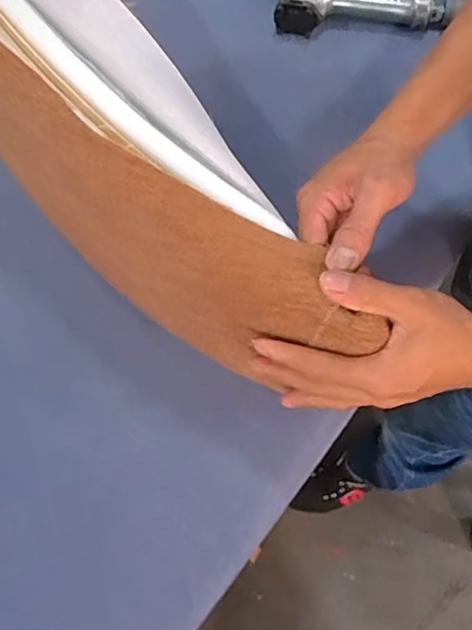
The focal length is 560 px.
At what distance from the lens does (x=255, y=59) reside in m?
0.620

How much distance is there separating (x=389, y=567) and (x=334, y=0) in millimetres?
1044

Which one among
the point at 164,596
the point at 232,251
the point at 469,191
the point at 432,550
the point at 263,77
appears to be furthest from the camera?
the point at 432,550

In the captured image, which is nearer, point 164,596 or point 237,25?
point 164,596

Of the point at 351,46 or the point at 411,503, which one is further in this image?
the point at 411,503

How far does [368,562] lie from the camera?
116.6 centimetres

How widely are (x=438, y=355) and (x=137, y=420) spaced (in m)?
0.289

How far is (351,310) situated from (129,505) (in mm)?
277

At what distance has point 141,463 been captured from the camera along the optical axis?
20.37 inches

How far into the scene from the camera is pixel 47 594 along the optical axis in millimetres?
478

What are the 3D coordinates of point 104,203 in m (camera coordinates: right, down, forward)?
(-0.089, -0.078, 0.393)

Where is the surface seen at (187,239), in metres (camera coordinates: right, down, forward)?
(-0.028, -0.048, 0.345)

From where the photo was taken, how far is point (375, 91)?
0.600 meters

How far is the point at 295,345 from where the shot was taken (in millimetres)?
374

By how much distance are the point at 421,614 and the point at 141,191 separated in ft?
3.613

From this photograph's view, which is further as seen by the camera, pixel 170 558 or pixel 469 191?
pixel 469 191

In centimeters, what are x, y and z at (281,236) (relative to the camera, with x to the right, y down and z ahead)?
(3.0, -5.1, 35.4)

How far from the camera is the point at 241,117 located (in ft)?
2.012

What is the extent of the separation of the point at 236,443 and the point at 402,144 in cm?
29.5

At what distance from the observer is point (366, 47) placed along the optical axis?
0.602 m

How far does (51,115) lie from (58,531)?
1.081 feet

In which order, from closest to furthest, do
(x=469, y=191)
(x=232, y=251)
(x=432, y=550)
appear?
(x=232, y=251) → (x=469, y=191) → (x=432, y=550)

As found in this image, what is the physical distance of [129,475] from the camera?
1.685 feet
